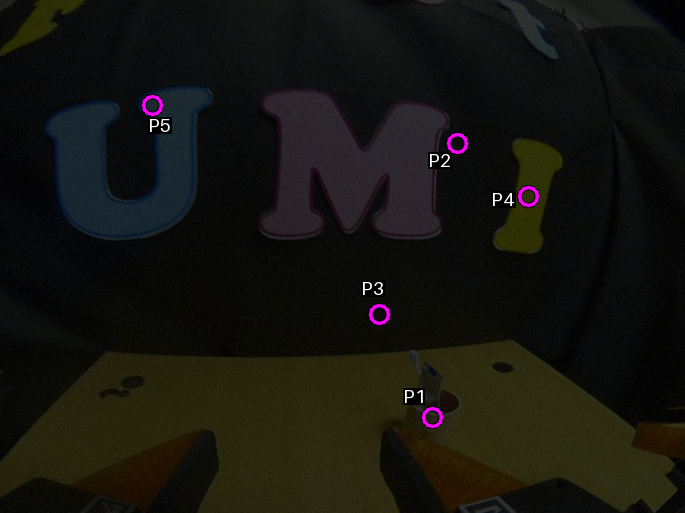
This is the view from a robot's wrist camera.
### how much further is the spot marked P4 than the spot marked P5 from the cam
20.4 cm

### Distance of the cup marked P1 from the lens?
38.2 cm

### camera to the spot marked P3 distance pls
67.9 cm

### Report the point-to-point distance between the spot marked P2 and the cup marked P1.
55.5 cm

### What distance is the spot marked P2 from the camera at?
59.4 cm

